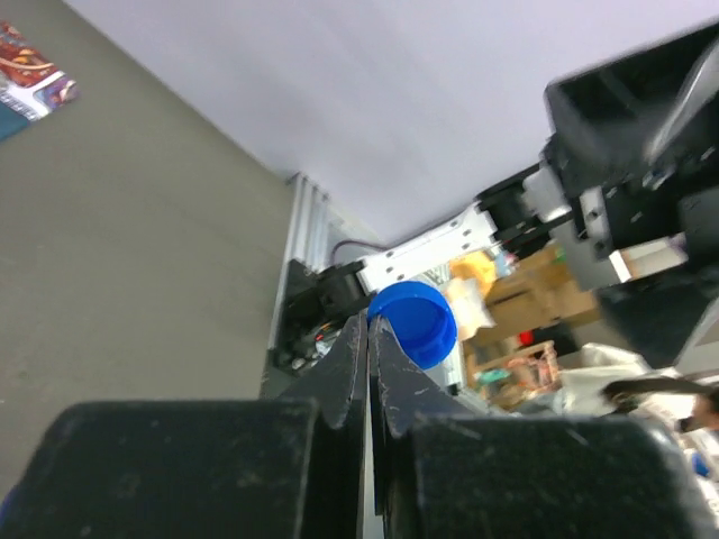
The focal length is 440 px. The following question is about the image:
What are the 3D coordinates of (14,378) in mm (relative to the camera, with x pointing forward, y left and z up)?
(384, 311, -96)

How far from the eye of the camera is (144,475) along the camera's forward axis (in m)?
0.033

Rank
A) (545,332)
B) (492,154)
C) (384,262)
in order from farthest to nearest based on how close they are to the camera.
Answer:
(545,332) > (492,154) > (384,262)

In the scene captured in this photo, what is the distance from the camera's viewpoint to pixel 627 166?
156mm

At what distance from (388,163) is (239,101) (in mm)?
290

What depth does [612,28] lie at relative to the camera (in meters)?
0.650

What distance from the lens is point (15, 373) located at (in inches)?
15.20

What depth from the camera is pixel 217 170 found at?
27.59 inches

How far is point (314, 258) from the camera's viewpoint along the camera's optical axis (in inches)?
31.69

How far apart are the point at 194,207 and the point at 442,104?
1.441 ft

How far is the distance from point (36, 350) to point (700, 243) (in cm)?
52.7

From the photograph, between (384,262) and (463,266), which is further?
(463,266)

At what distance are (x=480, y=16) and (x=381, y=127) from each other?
234 mm

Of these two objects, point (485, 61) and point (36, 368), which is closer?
point (36, 368)

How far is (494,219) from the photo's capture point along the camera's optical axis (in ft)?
2.016

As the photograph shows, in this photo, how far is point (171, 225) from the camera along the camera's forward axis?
23.07 inches

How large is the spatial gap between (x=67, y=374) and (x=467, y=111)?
2.258 ft

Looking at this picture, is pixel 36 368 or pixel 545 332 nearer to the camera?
pixel 36 368

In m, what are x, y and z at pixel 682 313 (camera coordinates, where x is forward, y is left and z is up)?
(0.210, -0.153, -0.021)

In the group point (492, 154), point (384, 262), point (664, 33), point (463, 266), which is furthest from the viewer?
point (463, 266)

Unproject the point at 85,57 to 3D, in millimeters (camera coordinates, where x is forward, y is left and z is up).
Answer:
(582, 375, 285)

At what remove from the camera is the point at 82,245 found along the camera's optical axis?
479 millimetres

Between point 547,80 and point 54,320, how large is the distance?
0.763 metres
